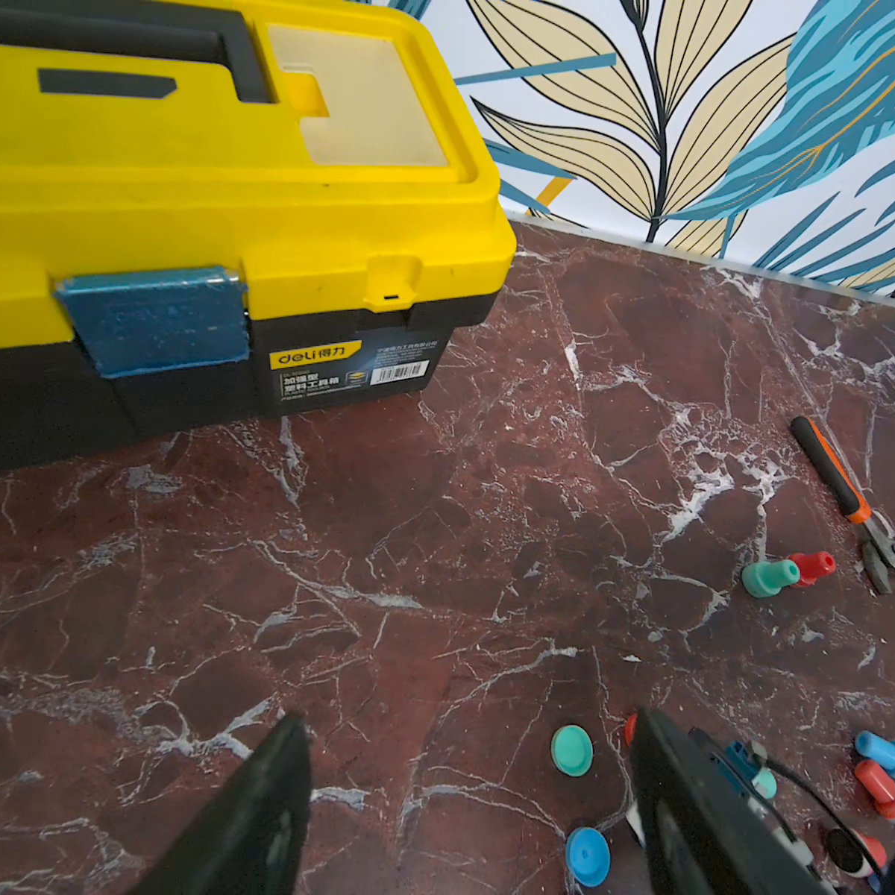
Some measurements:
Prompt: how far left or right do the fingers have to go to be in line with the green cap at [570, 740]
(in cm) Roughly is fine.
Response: right: 6 centimetres

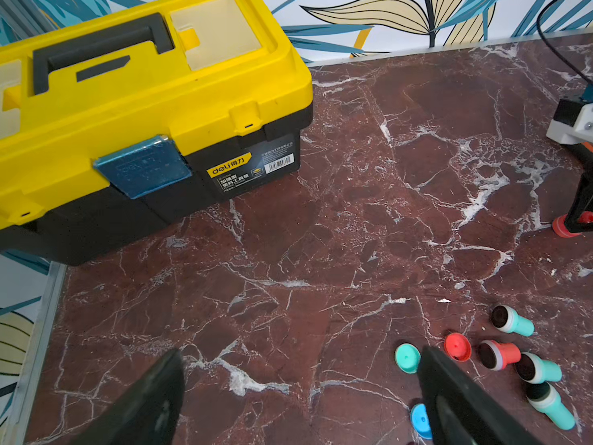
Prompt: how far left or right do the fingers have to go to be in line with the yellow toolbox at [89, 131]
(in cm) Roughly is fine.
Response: left: 17 centimetres

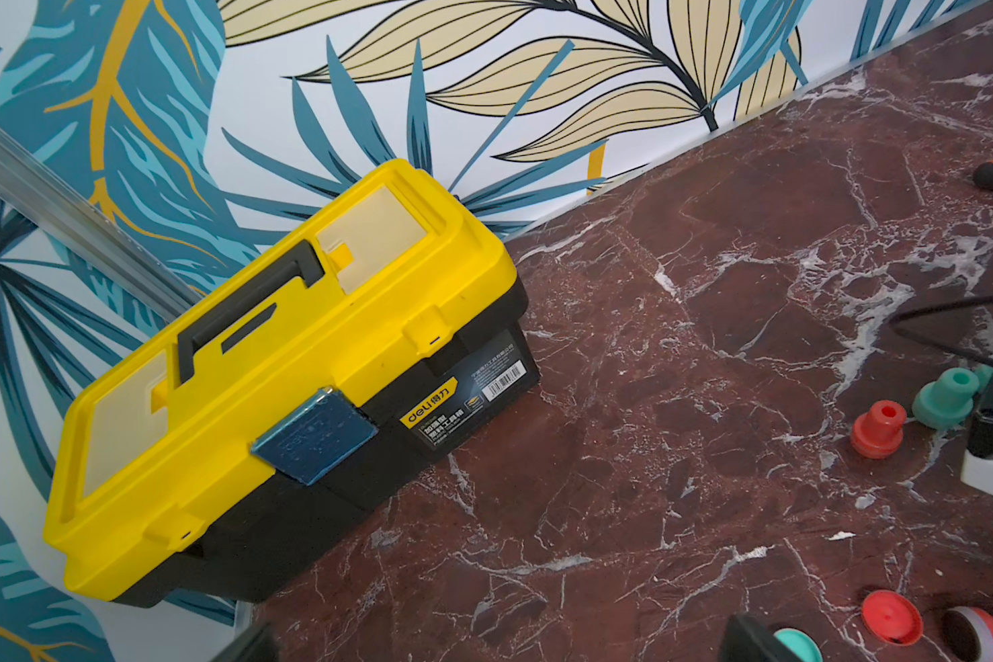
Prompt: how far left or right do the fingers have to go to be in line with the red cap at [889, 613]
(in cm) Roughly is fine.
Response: right: 22 centimetres

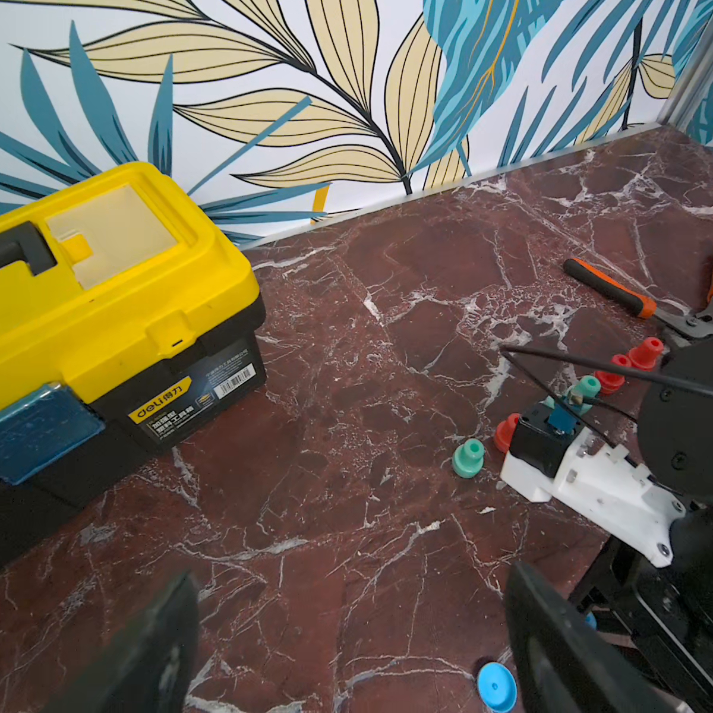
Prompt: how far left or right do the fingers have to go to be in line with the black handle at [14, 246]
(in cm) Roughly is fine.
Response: left: 25 centimetres

